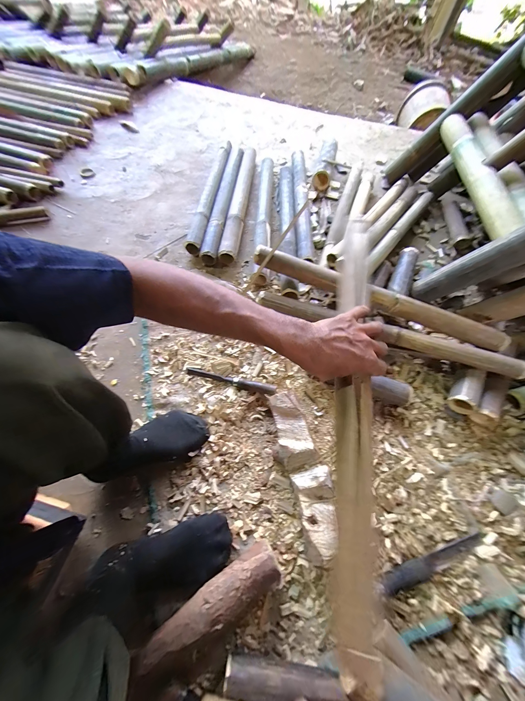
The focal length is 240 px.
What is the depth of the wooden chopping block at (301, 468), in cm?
53.2
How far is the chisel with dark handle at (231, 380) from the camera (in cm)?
62.4
